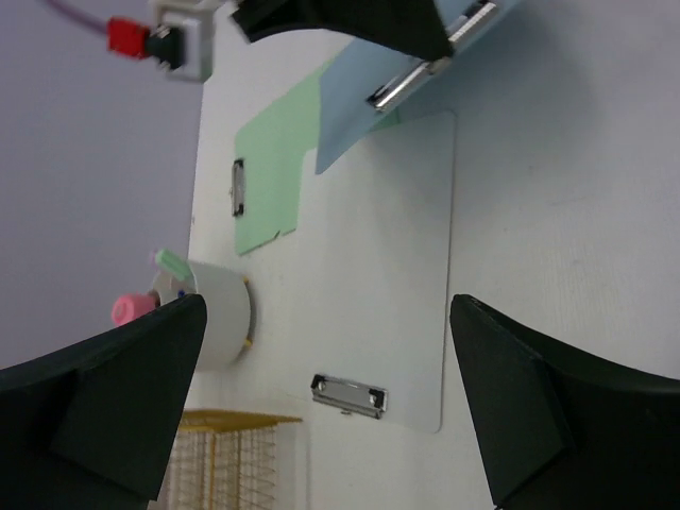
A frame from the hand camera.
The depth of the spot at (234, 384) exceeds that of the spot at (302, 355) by 7.7 centimeters.
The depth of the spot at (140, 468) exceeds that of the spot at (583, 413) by 3.6 centimeters.
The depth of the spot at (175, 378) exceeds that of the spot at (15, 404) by 6.1 centimeters.
